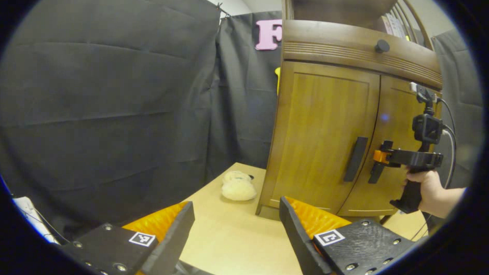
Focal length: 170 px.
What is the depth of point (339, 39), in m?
0.339
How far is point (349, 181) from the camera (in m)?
0.341
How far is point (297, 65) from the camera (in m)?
0.403
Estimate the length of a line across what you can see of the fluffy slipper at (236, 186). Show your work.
True span ≈ 13.5 cm
Edges: (221, 186), (254, 186)
Apparent span = 254 − 221 = 33 px
